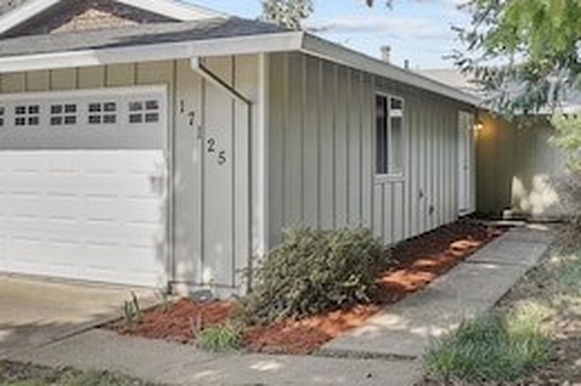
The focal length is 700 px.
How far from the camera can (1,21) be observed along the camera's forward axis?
10.6 m

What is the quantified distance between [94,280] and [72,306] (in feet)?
3.26

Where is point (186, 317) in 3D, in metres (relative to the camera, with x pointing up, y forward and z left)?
(-1.11, 6.50, 0.90)

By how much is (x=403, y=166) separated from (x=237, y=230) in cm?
420

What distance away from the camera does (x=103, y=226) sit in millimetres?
7916

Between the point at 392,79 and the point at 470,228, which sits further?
the point at 470,228

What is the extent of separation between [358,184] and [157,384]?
4.78 metres

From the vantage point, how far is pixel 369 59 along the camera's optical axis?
24.5ft

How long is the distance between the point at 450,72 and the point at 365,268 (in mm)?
21506

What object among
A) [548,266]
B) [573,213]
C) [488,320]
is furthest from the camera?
[573,213]

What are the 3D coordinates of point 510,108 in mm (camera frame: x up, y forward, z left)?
(1206, 9513, -3136)

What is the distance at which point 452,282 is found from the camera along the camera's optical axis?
7.78m

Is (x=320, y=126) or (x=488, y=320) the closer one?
(x=488, y=320)

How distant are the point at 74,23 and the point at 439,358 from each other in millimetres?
8035

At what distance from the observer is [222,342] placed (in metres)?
5.53

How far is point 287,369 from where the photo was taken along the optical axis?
16.1 ft

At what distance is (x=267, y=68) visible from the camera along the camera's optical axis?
671cm

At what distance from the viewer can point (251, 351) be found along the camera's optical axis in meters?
5.40

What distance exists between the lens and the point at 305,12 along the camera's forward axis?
1588 inches

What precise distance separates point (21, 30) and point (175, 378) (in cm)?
761

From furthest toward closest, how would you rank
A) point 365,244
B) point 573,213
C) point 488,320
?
point 573,213
point 365,244
point 488,320

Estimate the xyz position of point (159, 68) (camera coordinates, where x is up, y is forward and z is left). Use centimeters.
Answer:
(131, 734, 132)

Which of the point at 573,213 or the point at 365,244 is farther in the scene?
the point at 573,213
